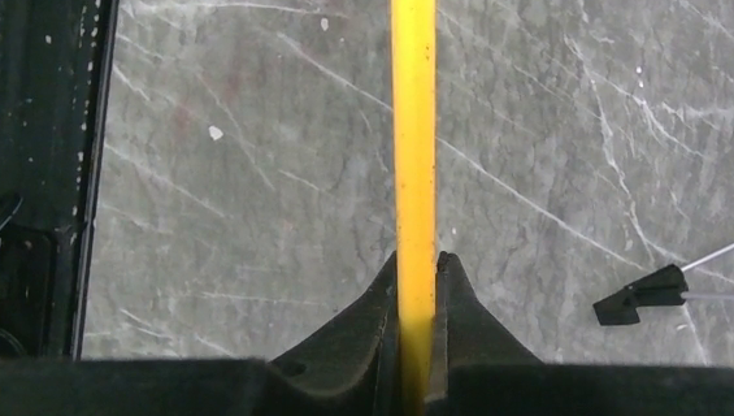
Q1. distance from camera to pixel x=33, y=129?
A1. The camera sees pixel x=33, y=129 at a depth of 412 mm.

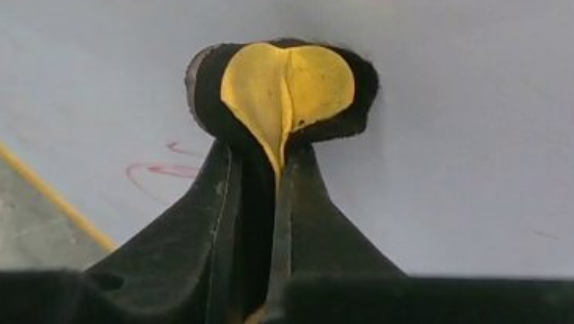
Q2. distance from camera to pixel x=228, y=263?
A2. The camera sees pixel x=228, y=263 at a depth of 84 mm.

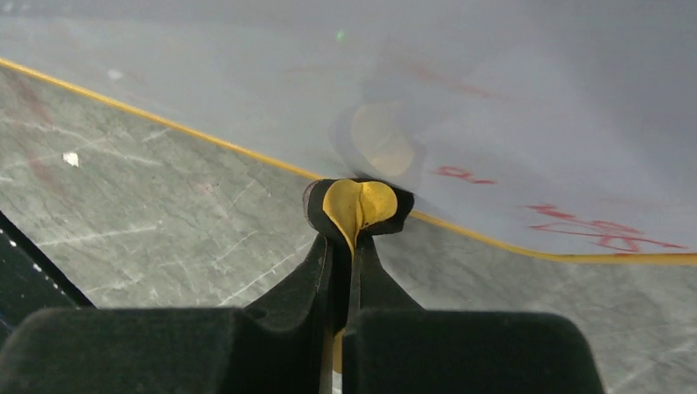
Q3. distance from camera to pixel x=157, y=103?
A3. The camera sees pixel x=157, y=103 at a depth of 192 mm.

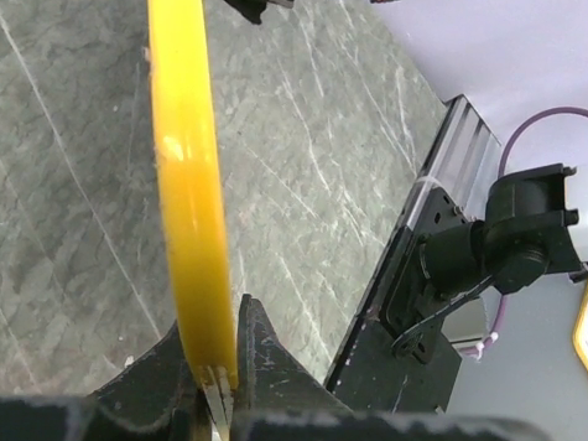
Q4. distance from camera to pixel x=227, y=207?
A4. The camera sees pixel x=227, y=207 at a depth of 401 mm.

